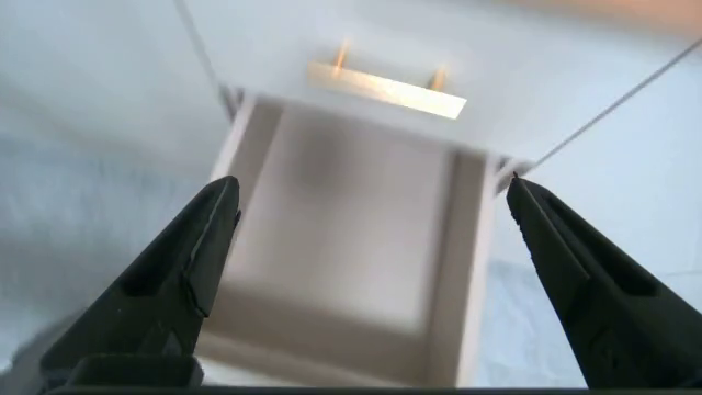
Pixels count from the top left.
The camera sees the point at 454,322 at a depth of 46.3 cm.
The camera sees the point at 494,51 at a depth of 24.6 cm.
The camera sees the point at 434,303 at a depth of 56.5 cm.
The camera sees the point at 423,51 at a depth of 26.3 cm.
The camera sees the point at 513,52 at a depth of 24.2 cm.
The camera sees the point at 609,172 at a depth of 34.9 cm.
